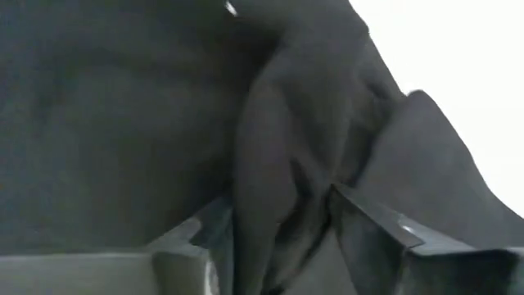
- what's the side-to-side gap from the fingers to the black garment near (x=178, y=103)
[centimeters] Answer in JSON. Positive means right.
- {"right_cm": -5.0}
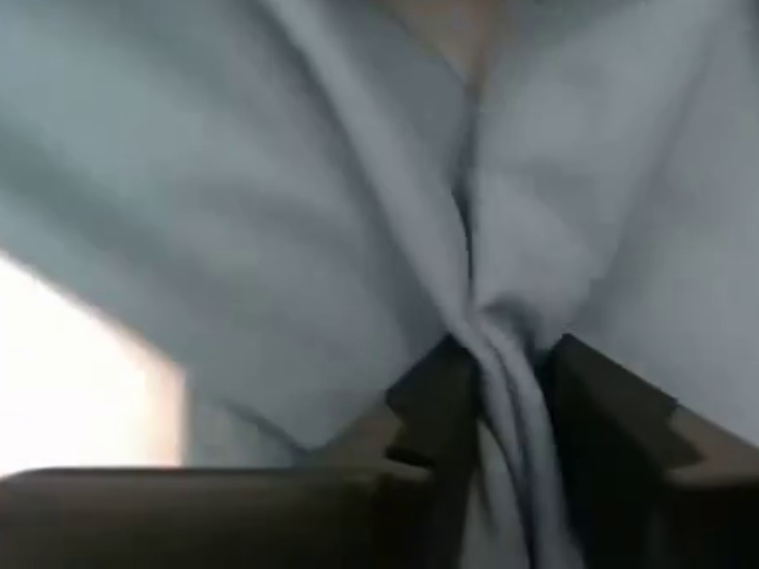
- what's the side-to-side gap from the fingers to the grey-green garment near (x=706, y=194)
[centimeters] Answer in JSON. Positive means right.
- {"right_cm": 4.2}
